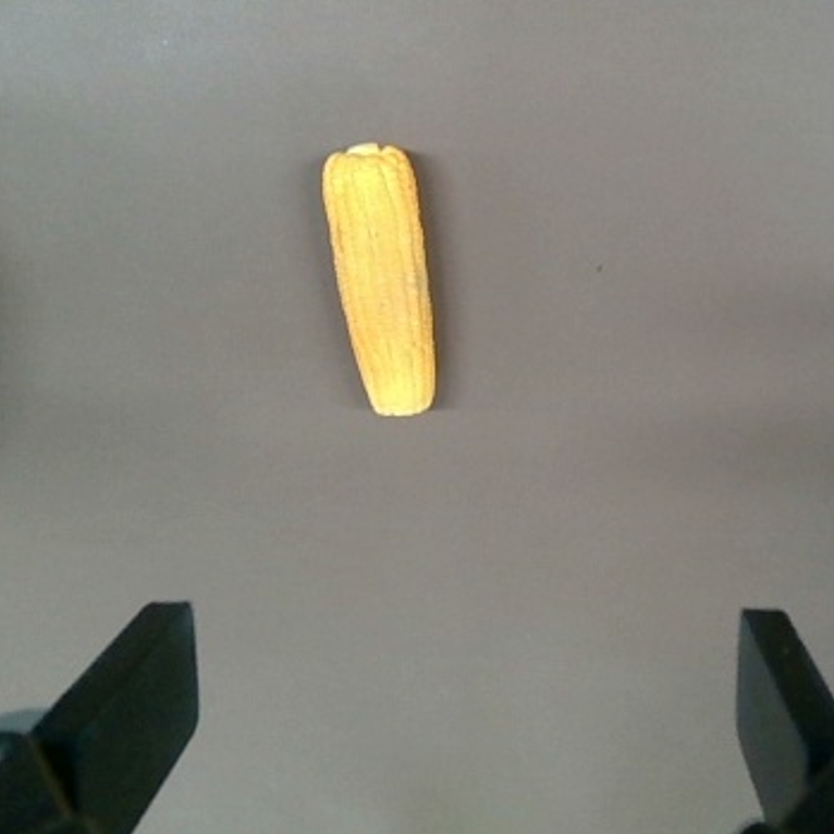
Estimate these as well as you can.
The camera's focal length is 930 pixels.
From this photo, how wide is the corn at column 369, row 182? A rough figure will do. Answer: approximately 5 cm
